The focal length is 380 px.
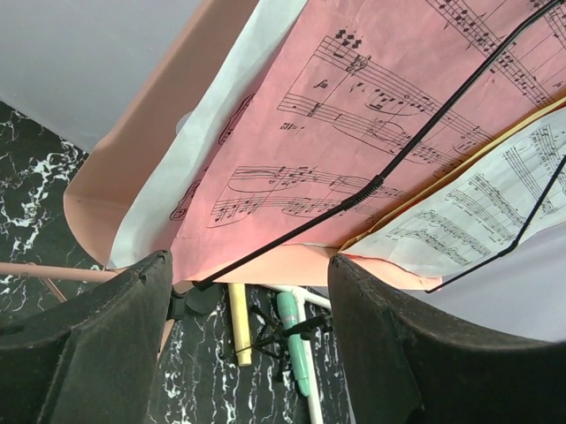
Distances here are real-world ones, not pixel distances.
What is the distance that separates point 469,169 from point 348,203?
0.385ft

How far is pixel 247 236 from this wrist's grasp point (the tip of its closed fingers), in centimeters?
5.4

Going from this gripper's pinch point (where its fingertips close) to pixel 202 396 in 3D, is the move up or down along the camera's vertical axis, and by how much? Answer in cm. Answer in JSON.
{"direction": "down", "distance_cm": 30.6}

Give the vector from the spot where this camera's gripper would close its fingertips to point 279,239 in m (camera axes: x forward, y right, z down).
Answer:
(0.026, 0.012, -0.006)

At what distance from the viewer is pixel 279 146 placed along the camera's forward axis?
157 millimetres

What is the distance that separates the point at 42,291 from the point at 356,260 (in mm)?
477

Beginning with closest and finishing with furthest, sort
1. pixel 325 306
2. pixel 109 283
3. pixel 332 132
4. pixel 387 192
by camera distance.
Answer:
pixel 109 283, pixel 332 132, pixel 387 192, pixel 325 306

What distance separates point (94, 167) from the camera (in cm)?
14.8

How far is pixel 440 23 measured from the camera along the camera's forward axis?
139mm

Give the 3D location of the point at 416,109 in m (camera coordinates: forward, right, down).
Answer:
(0.179, 0.061, -0.047)

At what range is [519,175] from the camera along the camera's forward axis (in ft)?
0.96

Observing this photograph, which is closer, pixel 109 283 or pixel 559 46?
pixel 109 283

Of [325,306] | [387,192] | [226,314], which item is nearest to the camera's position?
[387,192]

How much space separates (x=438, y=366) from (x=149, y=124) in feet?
0.39

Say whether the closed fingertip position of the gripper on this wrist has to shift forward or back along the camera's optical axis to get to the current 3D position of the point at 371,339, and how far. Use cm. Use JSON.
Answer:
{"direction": "back", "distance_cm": 5.2}

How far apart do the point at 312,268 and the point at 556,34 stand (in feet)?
0.57

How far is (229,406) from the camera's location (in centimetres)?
69.3

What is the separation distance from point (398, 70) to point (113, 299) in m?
0.13

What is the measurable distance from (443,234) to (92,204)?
11.18 inches

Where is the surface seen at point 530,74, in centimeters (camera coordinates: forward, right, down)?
(18.5, 11.4, -6.4)

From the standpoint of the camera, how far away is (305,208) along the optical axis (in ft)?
0.71

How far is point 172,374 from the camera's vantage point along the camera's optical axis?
0.63 meters

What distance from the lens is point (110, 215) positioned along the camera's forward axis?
6.41 inches

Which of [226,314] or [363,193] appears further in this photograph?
[226,314]

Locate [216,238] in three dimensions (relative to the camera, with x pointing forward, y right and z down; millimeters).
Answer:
(179, -32, 13)

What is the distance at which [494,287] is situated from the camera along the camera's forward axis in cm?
91.6

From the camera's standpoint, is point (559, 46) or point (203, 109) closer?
point (203, 109)
